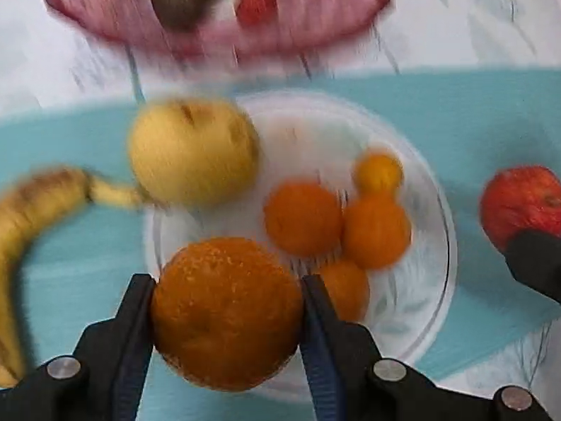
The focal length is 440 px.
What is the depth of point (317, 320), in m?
0.096
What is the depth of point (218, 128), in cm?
22.1
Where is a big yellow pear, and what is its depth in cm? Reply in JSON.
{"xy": [193, 151], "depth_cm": 21.6}
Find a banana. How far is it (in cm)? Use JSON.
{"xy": [3, 243], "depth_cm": 21.4}
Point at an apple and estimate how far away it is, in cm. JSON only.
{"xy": [524, 206], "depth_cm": 11.1}
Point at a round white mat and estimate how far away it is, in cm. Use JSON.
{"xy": [434, 221], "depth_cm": 27.0}
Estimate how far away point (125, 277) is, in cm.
24.0
